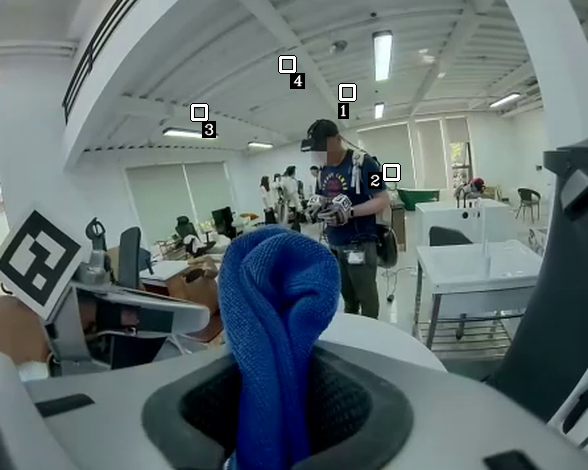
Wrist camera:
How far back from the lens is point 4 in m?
The depth is 2.17 m.
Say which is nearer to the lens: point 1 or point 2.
Point 1 is nearer.
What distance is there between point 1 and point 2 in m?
It comes to 2.45 m.
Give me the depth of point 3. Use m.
About 2.85 m from the camera.
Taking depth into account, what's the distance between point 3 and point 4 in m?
About 1.64 m, straight-line.
